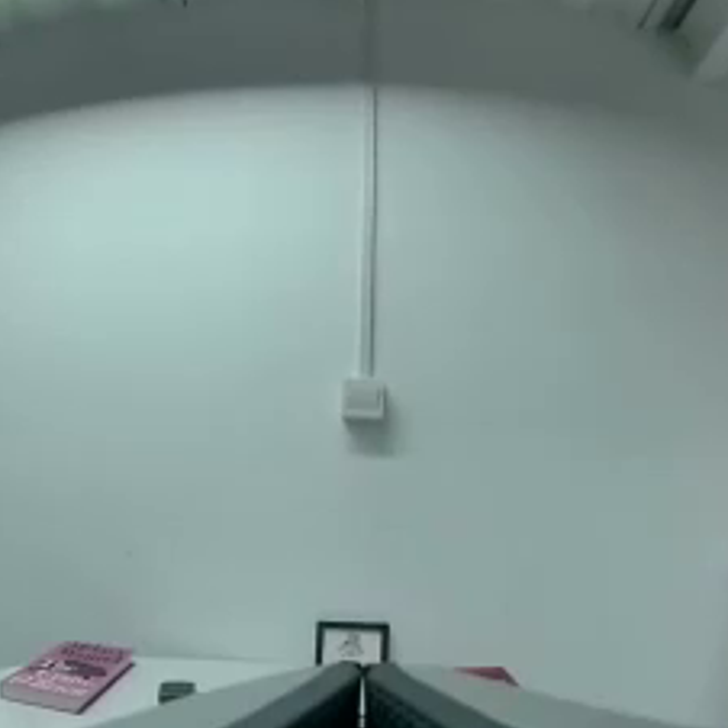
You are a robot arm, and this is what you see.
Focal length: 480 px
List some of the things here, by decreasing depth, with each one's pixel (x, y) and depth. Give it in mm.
- white wall socket box: [362, 397], 1006 mm
- pink book: [69, 678], 753 mm

